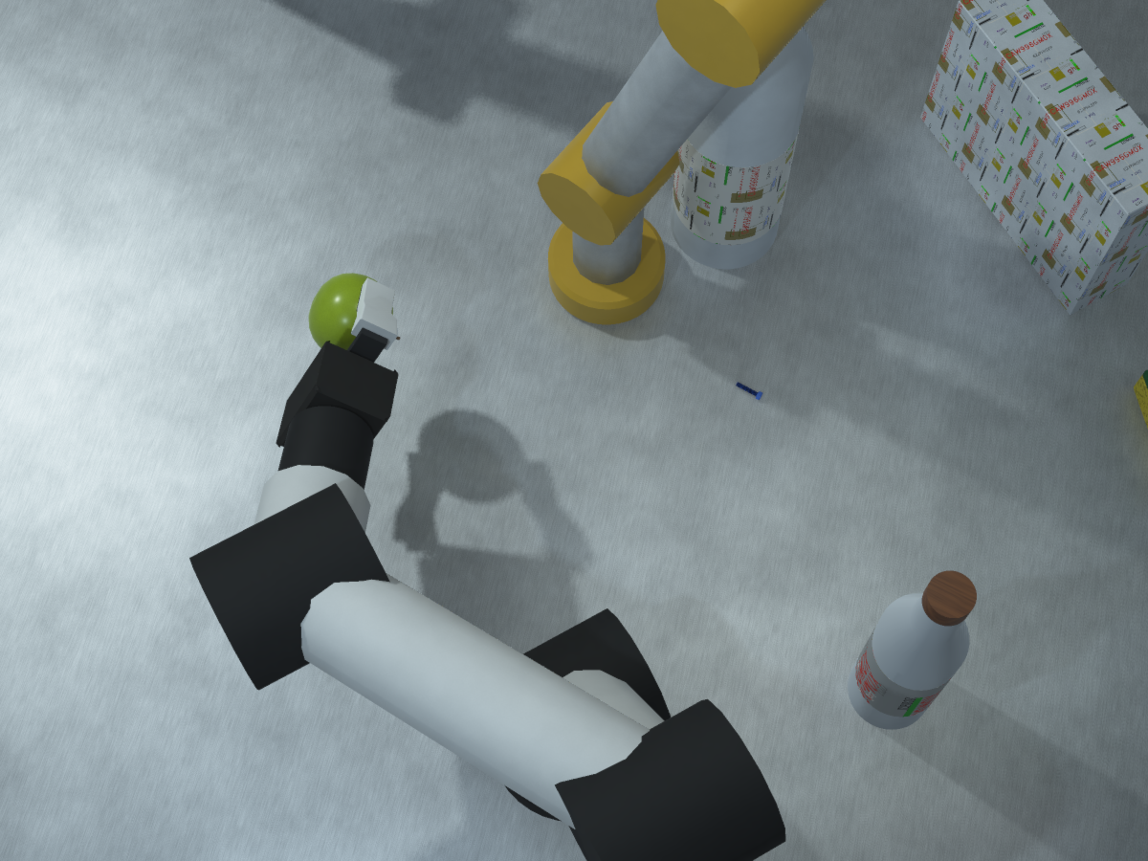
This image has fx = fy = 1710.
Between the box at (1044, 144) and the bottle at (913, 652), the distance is 0.4 m.
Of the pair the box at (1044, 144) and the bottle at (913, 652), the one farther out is the box.
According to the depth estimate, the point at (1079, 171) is 1.2 m from the camera.
